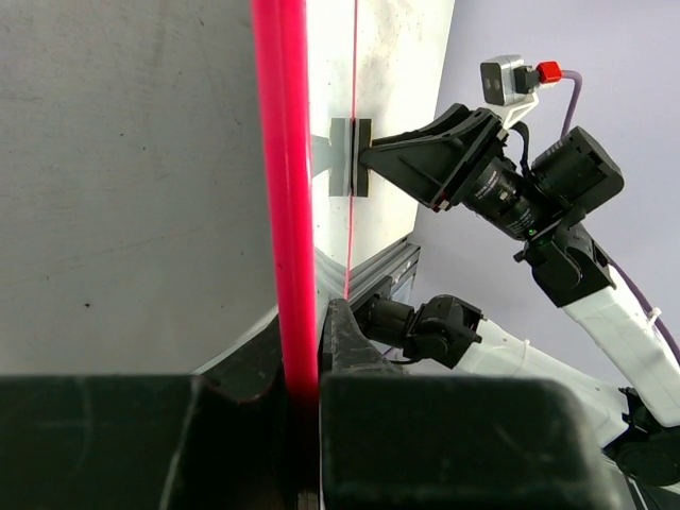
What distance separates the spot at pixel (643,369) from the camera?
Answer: The spot at pixel (643,369) lies at roughly 17.4 inches from the camera.
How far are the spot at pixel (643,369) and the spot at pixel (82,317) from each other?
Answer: A string stretched from the spot at pixel (643,369) to the spot at pixel (82,317) would measure 20.5 inches.
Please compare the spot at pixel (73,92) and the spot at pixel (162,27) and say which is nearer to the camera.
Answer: Looking at the spot at pixel (73,92) and the spot at pixel (162,27), what sits nearer the lens is the spot at pixel (73,92).
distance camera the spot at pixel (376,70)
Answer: The camera is separated from the spot at pixel (376,70) by 16.5 inches.
